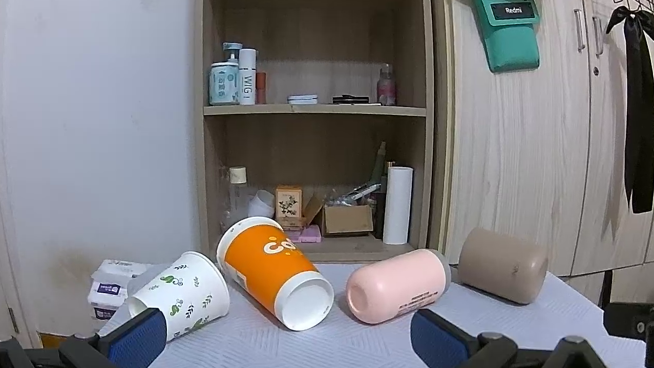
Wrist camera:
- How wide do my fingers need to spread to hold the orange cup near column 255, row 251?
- 6.7 cm
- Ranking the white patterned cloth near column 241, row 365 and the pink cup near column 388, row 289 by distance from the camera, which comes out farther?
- the pink cup
